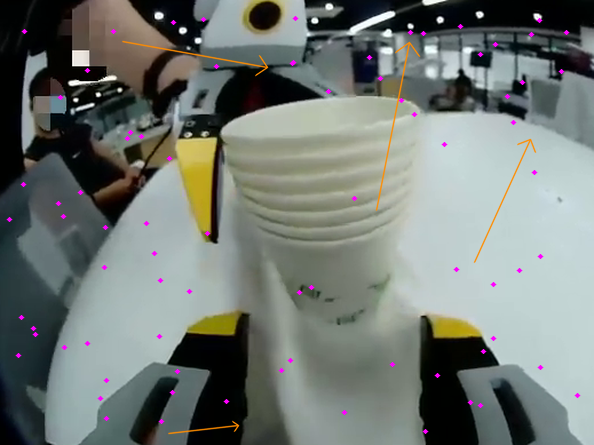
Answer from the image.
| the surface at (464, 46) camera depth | 357.9 cm |
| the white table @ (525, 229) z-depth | 15.2 cm |
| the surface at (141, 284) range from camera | 18.4 cm |
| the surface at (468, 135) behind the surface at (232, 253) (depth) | 19.9 cm |
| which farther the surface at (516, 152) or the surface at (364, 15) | The surface at (364, 15) |
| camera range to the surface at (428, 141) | 38.4 cm |
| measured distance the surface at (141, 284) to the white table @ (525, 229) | 36.0 cm |
